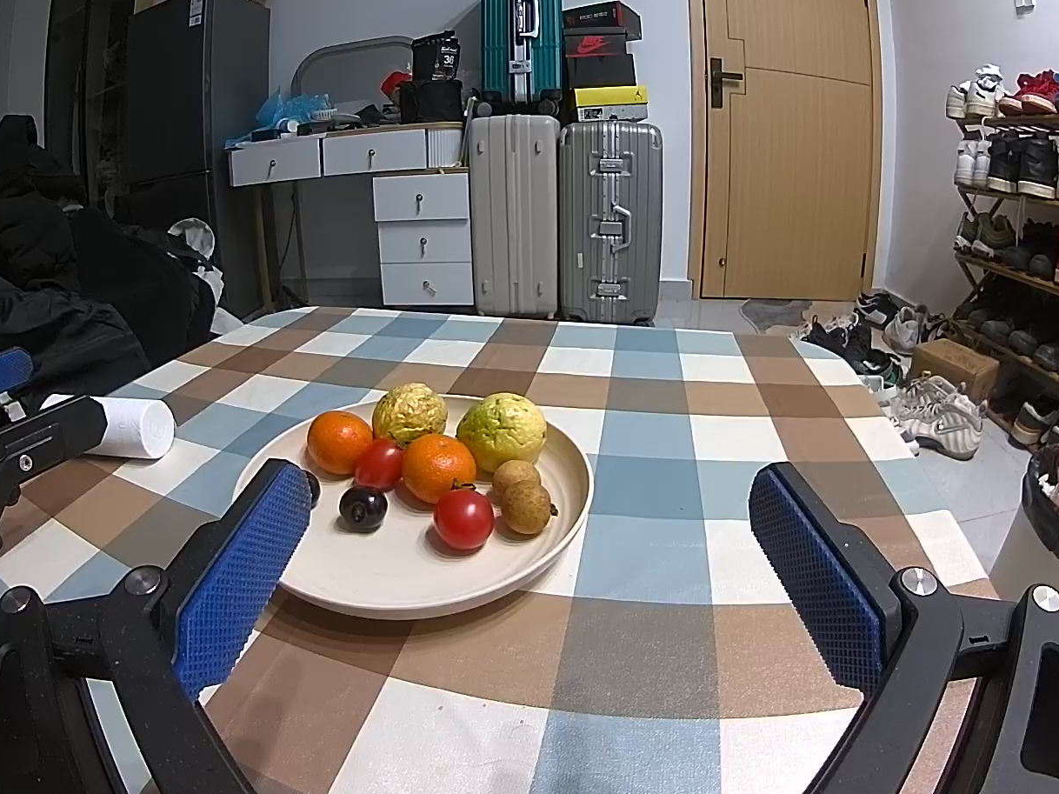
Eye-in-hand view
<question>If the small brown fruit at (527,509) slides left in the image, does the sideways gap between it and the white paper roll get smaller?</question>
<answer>yes</answer>
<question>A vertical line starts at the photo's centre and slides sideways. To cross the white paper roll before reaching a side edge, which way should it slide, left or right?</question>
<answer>left</answer>
